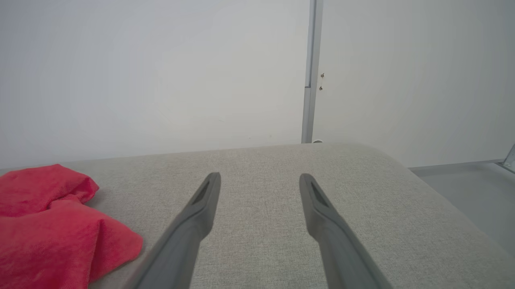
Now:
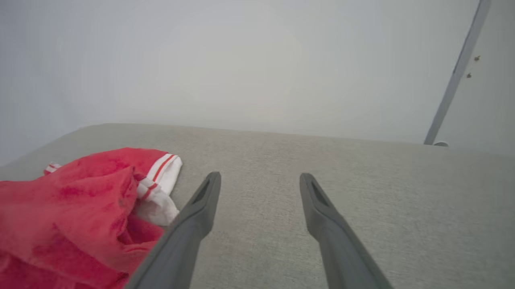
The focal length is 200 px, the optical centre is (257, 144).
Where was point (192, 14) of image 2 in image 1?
[68, 45]
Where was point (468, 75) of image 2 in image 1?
[320, 88]
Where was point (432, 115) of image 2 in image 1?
[301, 120]
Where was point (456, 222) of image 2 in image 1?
[294, 195]
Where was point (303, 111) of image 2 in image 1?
[201, 129]
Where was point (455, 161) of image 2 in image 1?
[306, 152]
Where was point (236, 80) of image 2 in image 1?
[129, 107]
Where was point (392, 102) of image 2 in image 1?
[271, 114]
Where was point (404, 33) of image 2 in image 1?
[266, 60]
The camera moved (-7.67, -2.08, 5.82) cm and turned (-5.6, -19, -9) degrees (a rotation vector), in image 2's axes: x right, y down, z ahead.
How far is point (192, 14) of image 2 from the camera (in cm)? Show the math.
Same point in image 1: (68, 45)
Lens distortion: too large to triangulate
Estimated depth ≈ 46.9 cm
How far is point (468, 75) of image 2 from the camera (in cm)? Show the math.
Same point in image 1: (320, 88)
Lens distortion: too large to triangulate
Estimated depth ≈ 43.8 cm
